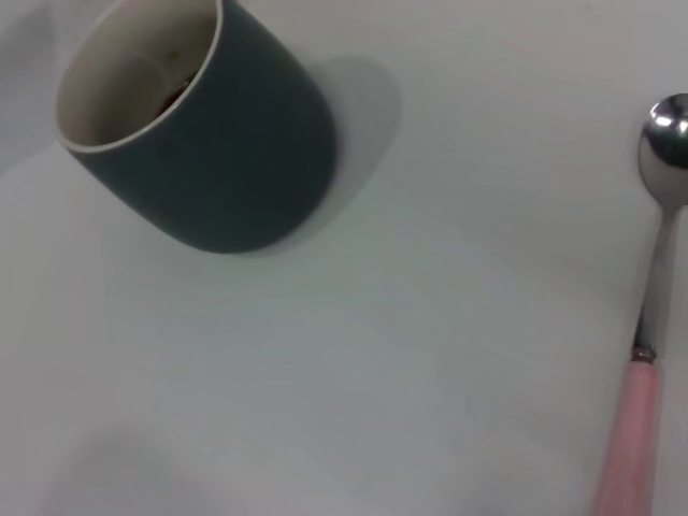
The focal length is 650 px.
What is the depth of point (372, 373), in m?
0.242
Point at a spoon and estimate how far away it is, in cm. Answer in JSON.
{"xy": [625, 495], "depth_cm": 19.1}
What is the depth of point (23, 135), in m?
0.414
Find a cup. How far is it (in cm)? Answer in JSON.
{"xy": [185, 106], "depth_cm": 21.7}
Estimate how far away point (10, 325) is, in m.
0.347
